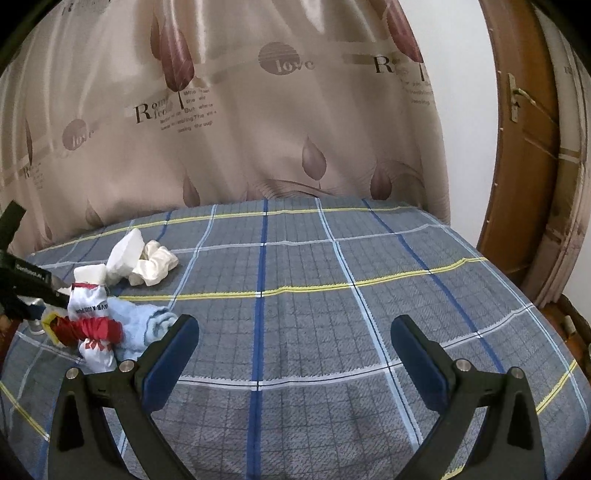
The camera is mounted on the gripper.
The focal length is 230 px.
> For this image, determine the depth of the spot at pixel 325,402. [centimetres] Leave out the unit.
13.1
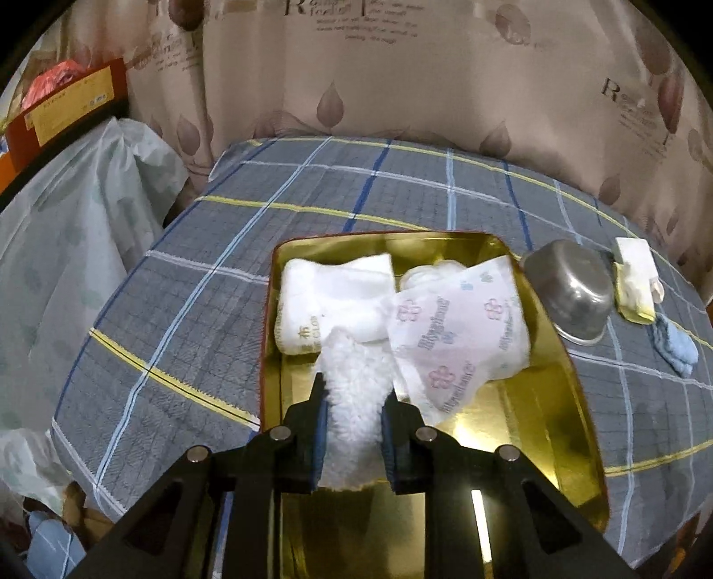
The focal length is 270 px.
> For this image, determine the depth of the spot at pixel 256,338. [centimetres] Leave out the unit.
19.1
